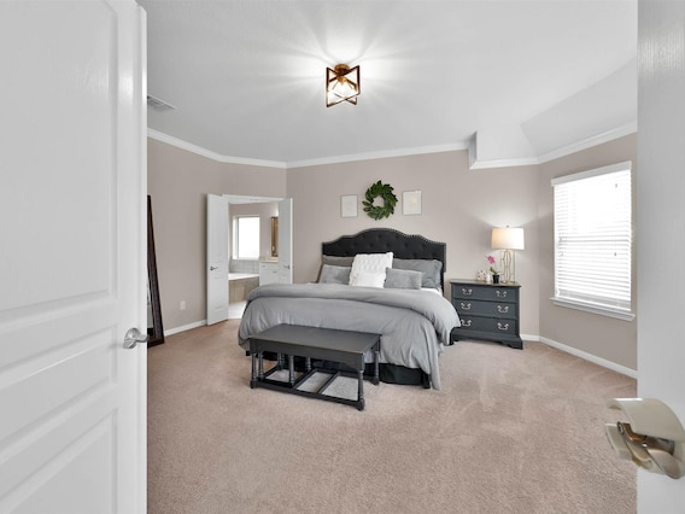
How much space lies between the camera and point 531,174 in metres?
4.38

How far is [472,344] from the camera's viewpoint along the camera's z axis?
4.21m

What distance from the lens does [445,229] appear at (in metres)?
4.76

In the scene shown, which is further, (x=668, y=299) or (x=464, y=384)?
(x=464, y=384)

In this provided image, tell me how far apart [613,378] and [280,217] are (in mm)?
4569

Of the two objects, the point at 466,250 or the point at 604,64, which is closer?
the point at 604,64

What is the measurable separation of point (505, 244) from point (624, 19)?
2.36 metres

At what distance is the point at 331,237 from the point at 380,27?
3392 mm

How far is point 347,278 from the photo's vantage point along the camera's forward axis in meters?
4.62

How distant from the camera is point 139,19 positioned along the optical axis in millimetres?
1122

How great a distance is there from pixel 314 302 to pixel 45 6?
105 inches

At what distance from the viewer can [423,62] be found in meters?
2.67

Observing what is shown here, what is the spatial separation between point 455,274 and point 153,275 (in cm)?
387

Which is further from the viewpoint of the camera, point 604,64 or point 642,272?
point 604,64

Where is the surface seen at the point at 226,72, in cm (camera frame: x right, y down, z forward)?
(-97, -153, 281)

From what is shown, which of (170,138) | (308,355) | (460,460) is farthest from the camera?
(170,138)

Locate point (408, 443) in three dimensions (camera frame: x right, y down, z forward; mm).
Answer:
(397, 1129, 2076)

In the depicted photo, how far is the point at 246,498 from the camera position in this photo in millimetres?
1620

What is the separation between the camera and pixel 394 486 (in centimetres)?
171

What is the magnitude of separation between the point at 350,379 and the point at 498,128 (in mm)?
3359

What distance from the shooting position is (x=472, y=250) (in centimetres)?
463

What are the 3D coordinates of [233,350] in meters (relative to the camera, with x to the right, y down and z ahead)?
(-1.24, 1.06, 3.84)

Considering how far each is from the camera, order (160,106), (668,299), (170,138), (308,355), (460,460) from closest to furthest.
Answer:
(668,299), (460,460), (308,355), (160,106), (170,138)
